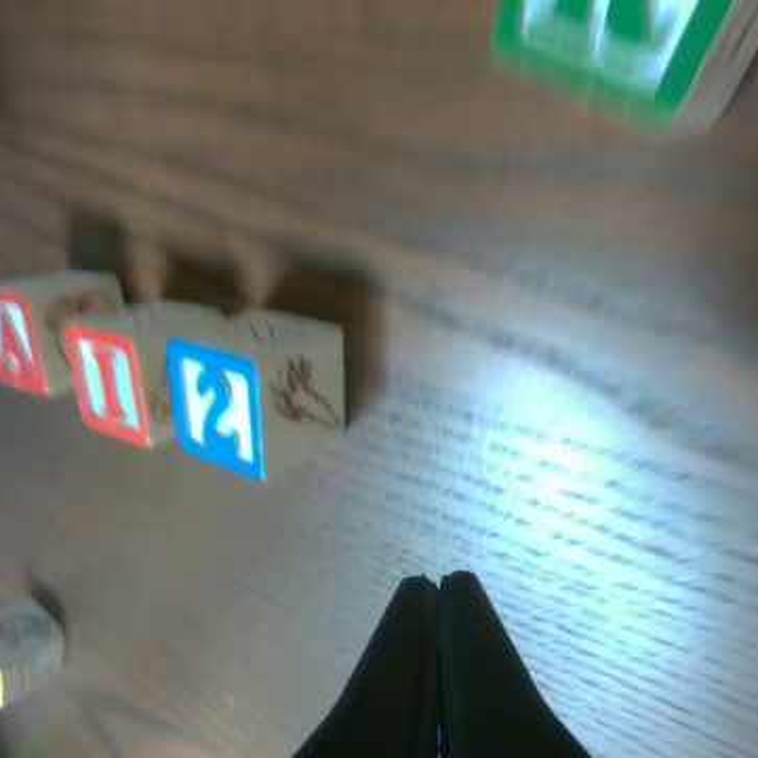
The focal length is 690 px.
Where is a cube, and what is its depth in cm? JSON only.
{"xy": [30, 306], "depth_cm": 18.9}
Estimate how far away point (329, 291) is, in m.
0.167
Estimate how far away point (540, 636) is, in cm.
16.5
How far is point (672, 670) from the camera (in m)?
0.147
